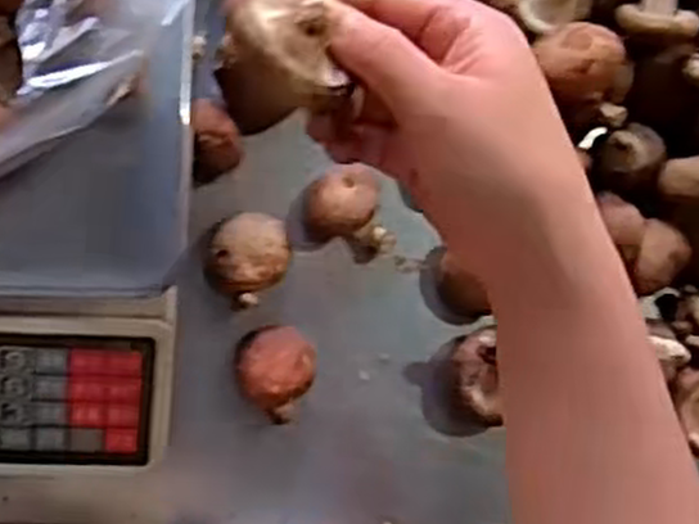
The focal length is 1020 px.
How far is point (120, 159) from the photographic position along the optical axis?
1.521ft

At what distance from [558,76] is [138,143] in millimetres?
227

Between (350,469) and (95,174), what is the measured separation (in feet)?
0.725

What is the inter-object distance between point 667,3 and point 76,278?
0.351 meters

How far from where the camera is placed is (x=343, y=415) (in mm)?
571

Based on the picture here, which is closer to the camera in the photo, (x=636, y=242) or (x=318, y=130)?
(x=318, y=130)

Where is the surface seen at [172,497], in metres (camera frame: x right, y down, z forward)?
(-0.095, 0.127, 0.544)

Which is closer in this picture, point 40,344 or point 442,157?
point 442,157

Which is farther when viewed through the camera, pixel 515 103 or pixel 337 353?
pixel 337 353

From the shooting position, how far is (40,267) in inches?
18.24

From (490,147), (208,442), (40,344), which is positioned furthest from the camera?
(208,442)

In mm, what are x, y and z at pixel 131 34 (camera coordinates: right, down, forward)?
(-78, -82, 364)

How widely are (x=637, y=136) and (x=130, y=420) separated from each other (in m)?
0.318

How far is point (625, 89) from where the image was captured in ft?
1.942

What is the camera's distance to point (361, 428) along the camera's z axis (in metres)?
0.571

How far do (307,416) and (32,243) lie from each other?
7.38 inches

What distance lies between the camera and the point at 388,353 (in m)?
0.574

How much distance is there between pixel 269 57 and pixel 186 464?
28.5 cm

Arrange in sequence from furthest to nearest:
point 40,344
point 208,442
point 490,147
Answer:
point 208,442
point 40,344
point 490,147

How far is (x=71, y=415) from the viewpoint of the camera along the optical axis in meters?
0.491

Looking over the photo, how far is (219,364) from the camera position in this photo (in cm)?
55.8

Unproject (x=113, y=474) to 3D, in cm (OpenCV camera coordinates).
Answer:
(-12.5, 11.3, 53.4)

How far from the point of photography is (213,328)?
56.1 centimetres
